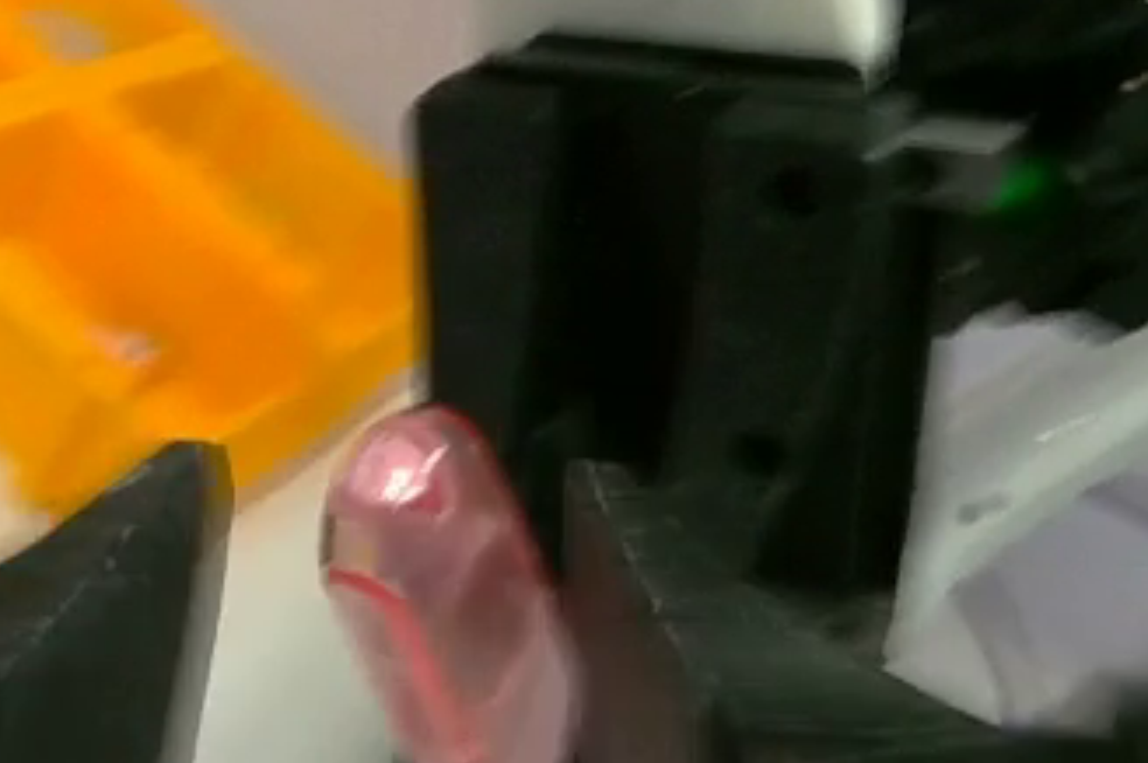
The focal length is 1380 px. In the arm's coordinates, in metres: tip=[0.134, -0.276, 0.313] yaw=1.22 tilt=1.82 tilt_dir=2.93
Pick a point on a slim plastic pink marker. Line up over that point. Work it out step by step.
Slim plastic pink marker: pixel (435, 579)
Going straight down, the gripper lands: below the picture
Gap right in the picture ~ 0.001 m
Gap up in the picture ~ -0.023 m, after correcting for the viewing angle (in raw pixels, the point is above the landing spot)
Picture right, in the arm's axes = (cos(yaw), sin(yaw)) = (cos(1.22), sin(1.22)) = (0.344, 0.939)
Picture up, in the arm's axes = (-sin(yaw), cos(yaw)) = (-0.939, 0.344)
Move = gap right * picture right + gap up * picture up = 0.001 * (0.344, 0.939) + (-0.023) * (-0.939, 0.344) = (0.022, -0.007) m
Goal = tip + move = (0.134, -0.276) + (0.022, -0.007) = (0.156, -0.283) m
Distance to move = sqrt(0.022**2 + (-0.007)**2) = 0.023 m
Lined up already (within 0.02 m)? 0.023 >= 0.02, so no
